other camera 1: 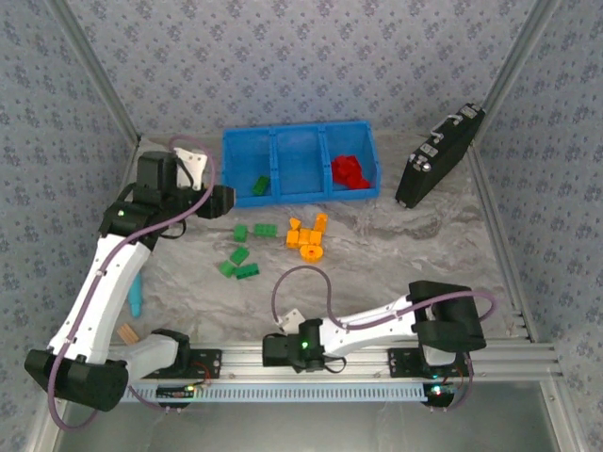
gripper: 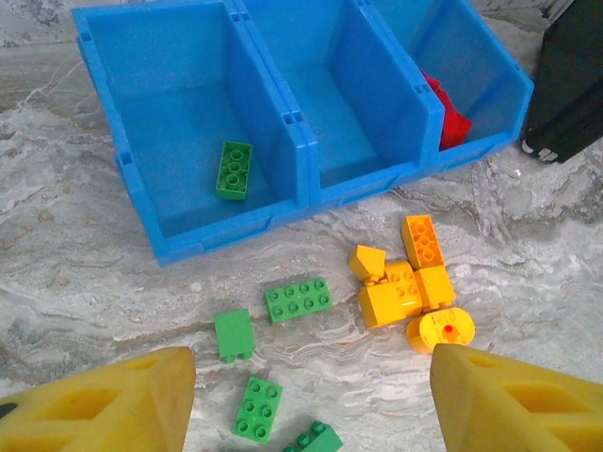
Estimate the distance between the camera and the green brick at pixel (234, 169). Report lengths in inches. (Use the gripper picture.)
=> 16.5 inches, roughly.
